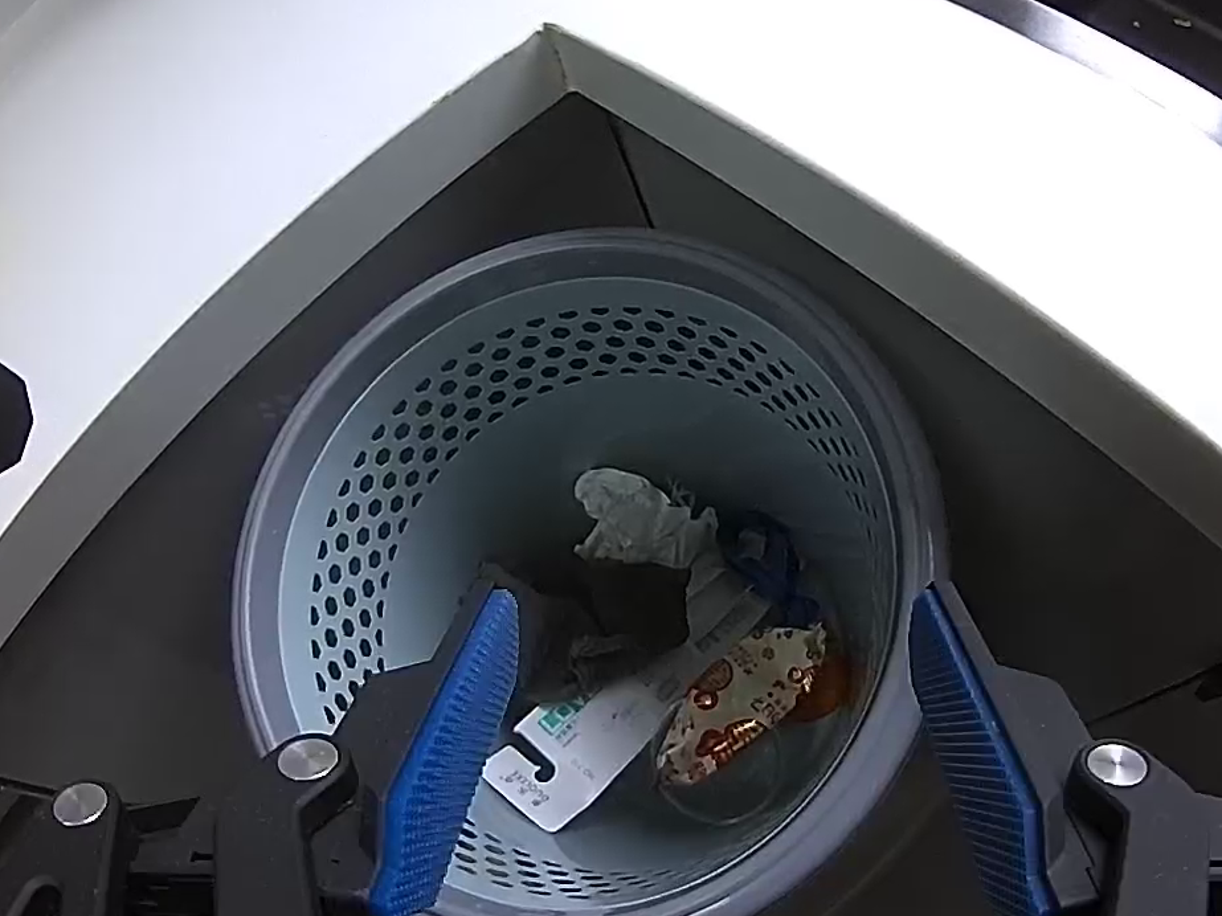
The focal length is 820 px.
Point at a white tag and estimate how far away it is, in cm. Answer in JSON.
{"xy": [576, 743], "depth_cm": 37.3}
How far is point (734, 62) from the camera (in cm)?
25.2
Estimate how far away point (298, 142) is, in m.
0.283
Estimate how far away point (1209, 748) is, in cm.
29.5
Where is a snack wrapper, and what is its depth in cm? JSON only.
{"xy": [740, 698], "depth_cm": 37.5}
